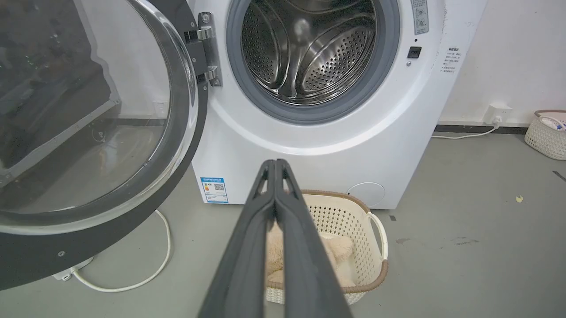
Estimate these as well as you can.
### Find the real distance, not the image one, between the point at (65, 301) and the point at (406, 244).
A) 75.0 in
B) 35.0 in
B

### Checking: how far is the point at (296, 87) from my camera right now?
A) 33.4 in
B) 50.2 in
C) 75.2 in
A

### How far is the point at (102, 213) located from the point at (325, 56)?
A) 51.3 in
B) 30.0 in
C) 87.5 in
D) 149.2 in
B

